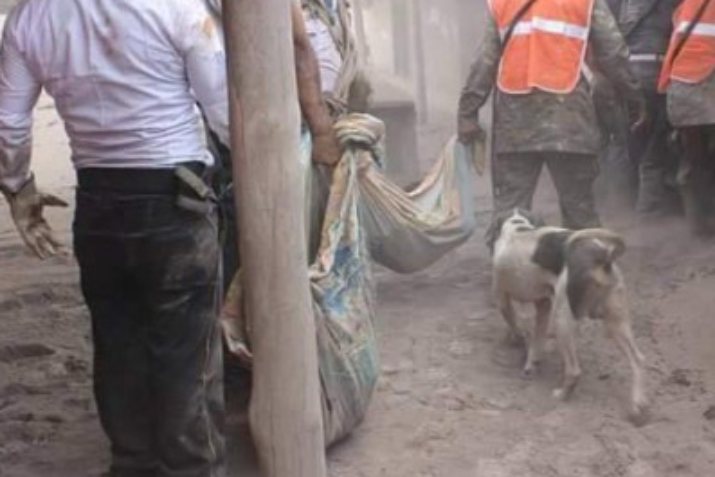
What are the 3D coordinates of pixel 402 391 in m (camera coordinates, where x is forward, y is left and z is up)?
(4.39, -0.20, -0.66)

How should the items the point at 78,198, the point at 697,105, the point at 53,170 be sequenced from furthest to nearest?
the point at 53,170
the point at 697,105
the point at 78,198

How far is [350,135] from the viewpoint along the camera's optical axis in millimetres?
4186

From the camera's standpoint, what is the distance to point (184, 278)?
2985 millimetres

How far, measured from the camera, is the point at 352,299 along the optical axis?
3.73 metres

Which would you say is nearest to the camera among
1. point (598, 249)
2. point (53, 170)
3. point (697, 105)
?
point (598, 249)

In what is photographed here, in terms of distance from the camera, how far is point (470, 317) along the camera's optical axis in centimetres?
540

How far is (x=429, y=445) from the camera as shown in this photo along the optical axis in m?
3.82

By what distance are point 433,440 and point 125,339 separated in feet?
4.38

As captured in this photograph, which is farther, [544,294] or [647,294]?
[647,294]

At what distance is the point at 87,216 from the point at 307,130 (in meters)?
0.94

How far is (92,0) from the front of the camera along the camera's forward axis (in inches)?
111

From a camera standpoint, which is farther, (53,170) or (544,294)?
(53,170)

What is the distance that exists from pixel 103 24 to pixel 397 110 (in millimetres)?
6267

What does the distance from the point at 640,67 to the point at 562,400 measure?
3370 millimetres

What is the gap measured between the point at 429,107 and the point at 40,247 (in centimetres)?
1215

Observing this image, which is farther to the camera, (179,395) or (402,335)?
(402,335)

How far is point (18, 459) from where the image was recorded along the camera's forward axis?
3819 millimetres

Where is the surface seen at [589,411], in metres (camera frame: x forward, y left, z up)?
(4.08, -0.94, -0.70)

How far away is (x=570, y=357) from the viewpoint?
4.15 metres

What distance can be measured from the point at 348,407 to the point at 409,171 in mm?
5574

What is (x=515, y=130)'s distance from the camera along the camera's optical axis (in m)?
5.63

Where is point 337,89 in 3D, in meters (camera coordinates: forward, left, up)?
(4.69, 0.09, 0.70)
